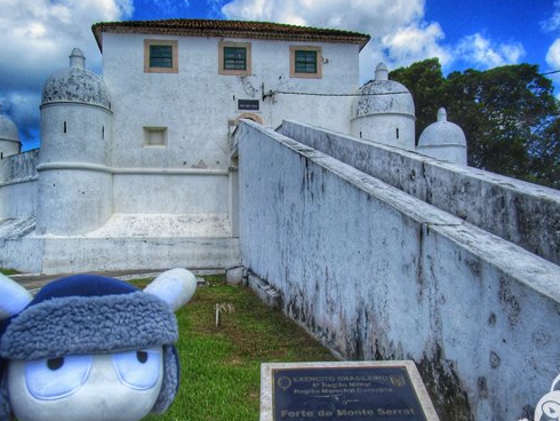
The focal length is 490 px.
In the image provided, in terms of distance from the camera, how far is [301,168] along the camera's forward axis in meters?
6.58

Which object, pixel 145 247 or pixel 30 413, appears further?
pixel 145 247

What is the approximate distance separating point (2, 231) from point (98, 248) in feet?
18.5

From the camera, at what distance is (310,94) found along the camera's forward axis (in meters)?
17.2

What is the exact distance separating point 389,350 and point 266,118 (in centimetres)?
1385

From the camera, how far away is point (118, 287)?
199cm

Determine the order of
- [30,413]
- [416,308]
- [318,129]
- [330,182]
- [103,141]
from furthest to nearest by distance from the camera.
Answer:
[103,141] > [318,129] > [330,182] > [416,308] > [30,413]

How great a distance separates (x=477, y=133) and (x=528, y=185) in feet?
80.0

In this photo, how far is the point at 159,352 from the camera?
2.01 meters

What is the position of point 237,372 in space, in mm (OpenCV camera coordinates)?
(-415, 1564, 4693)

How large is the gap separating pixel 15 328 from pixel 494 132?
27.5 m

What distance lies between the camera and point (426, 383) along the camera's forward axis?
3.30 metres

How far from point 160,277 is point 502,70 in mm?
28661

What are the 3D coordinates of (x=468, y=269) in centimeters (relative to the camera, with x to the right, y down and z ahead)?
(110, 35, 290)

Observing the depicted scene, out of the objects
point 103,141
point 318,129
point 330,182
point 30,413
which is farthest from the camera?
point 103,141

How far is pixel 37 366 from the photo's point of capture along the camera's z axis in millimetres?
1770

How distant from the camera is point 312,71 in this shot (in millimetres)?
17488

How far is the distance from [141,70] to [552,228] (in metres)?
15.4

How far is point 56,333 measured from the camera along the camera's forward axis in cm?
174

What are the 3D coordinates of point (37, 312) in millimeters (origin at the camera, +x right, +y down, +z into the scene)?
(-896, 377, 1774)

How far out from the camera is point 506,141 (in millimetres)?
25496

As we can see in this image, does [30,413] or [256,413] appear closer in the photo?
[30,413]

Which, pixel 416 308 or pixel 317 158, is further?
pixel 317 158
